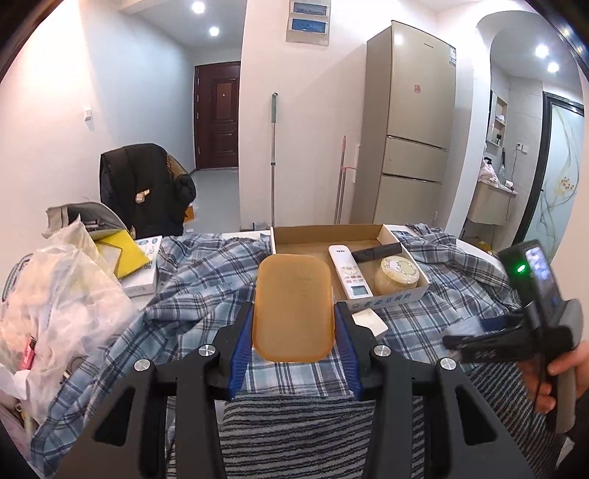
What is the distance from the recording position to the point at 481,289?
0.36 meters

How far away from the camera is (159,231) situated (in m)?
1.27

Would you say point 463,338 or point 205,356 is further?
point 463,338

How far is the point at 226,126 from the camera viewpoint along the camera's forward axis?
11.924 feet

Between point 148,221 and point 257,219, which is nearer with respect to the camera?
point 148,221

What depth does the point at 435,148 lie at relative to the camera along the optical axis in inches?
46.85

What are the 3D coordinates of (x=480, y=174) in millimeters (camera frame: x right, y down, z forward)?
(1610, -642, 1386)

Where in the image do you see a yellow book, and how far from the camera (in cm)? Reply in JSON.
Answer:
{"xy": [125, 249], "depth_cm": 35.5}

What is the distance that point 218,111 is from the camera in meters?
3.46

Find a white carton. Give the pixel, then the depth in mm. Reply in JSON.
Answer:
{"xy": [142, 280], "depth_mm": 314}

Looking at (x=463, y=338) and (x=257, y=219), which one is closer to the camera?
(x=463, y=338)

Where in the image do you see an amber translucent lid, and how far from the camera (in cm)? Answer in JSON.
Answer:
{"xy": [295, 310], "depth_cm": 10.8}

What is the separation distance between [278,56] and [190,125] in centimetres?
298.8

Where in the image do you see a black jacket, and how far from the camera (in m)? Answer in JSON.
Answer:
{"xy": [144, 188], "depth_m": 1.135}

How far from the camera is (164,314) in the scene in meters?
0.24

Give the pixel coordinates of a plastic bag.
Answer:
(55, 295)

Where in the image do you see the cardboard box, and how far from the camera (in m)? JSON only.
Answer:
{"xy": [390, 299], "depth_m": 0.312}

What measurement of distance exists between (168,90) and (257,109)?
7.043 ft

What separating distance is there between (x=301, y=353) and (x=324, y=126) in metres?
1.75

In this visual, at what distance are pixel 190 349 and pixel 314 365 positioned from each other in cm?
14.8

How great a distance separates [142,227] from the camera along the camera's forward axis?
1.21m

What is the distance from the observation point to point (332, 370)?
23.8 centimetres

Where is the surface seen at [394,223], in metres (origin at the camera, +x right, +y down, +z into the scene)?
(0.708, -0.181, 1.487)
